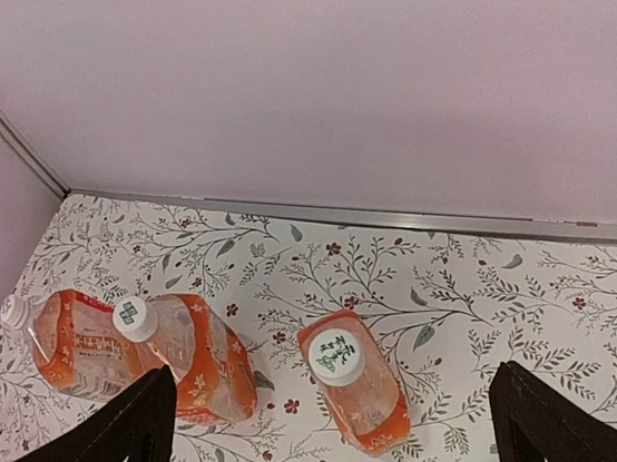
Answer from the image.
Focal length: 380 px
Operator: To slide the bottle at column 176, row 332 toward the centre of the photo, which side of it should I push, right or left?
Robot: left
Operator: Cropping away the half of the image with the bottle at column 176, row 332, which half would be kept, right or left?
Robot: right
